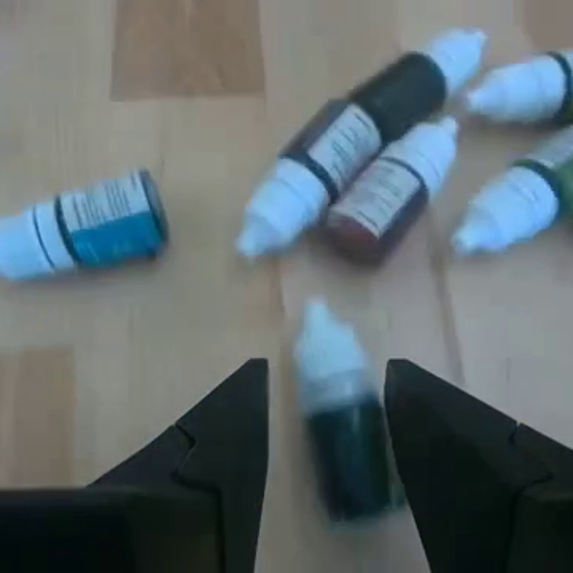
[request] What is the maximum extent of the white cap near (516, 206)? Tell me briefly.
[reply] Lengthwise, the white cap near (516, 206) comes in at around 2.8 centimeters.
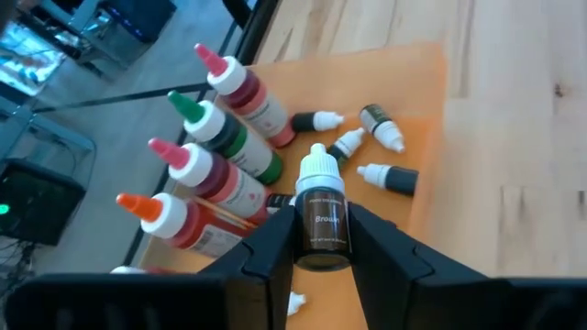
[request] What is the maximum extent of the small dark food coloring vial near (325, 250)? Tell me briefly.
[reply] Lengthwise, the small dark food coloring vial near (325, 250) comes in at around 4.7 centimeters.
